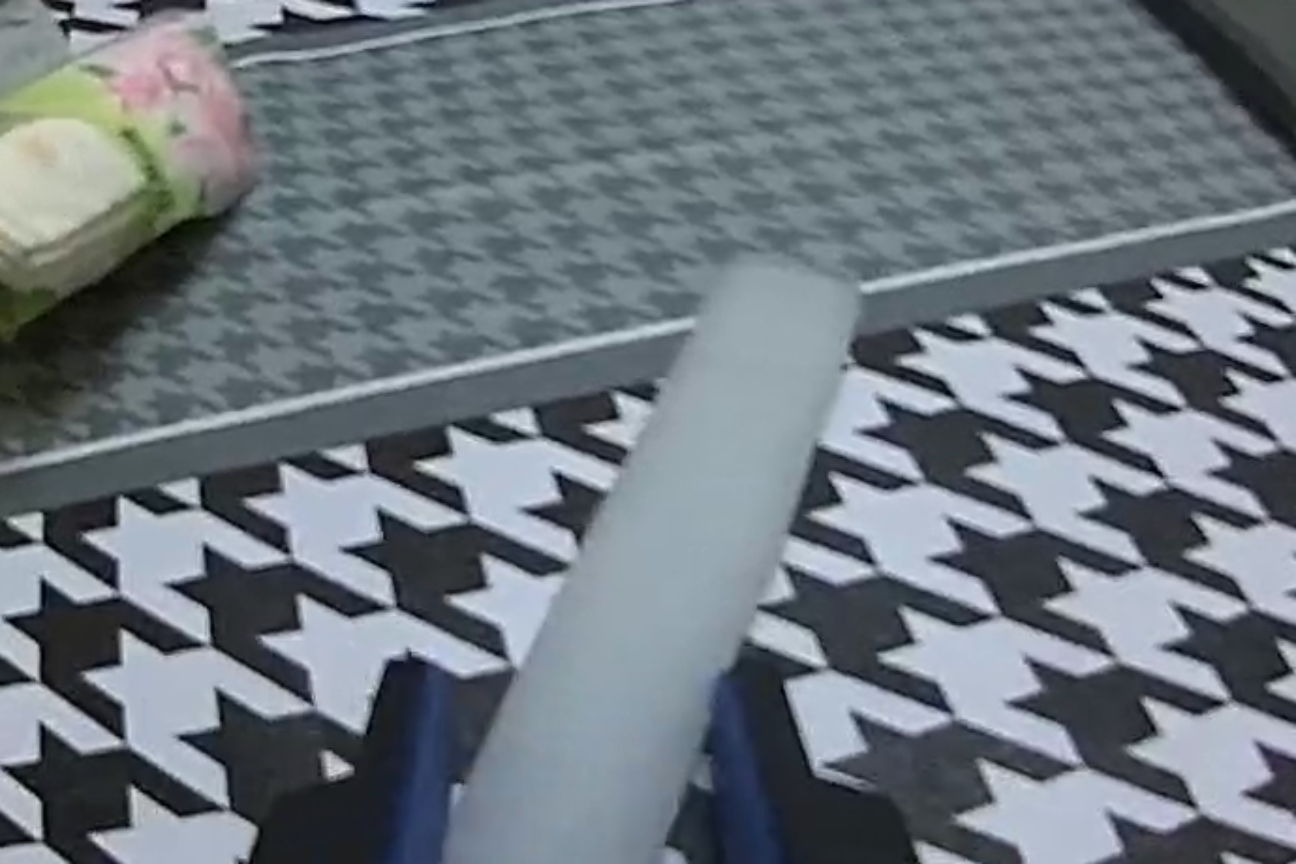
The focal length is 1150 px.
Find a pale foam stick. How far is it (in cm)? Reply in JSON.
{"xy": [592, 750], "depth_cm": 12.1}
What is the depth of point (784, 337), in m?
0.162
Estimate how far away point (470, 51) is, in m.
0.237
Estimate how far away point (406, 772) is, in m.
0.101
